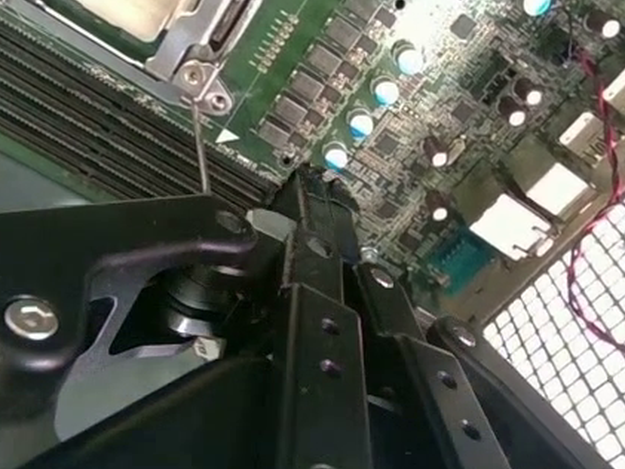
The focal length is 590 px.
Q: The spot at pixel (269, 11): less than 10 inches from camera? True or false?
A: True.
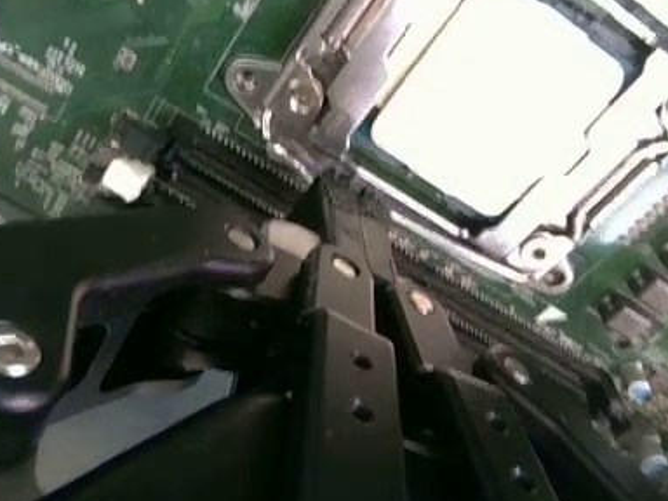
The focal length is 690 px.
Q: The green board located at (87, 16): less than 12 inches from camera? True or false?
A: True.
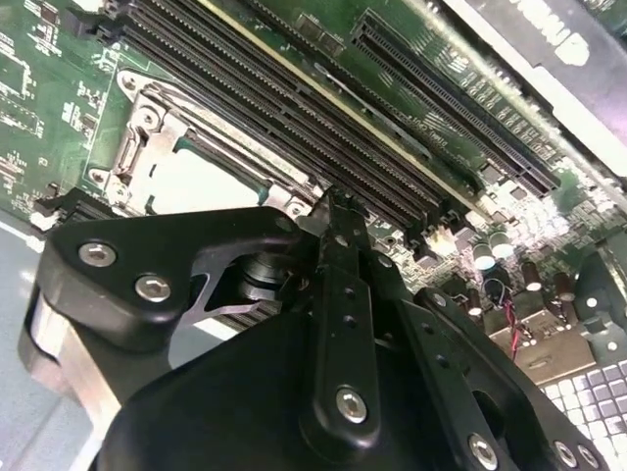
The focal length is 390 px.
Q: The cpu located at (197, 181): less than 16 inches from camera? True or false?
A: True.
